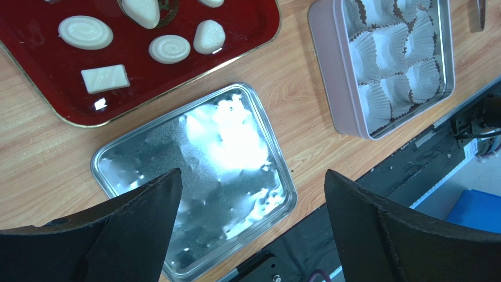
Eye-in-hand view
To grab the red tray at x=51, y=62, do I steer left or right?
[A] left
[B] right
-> [A] left
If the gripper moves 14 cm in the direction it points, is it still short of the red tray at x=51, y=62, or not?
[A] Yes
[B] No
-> [B] No
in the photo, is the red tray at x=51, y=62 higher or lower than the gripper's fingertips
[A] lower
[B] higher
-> [B] higher
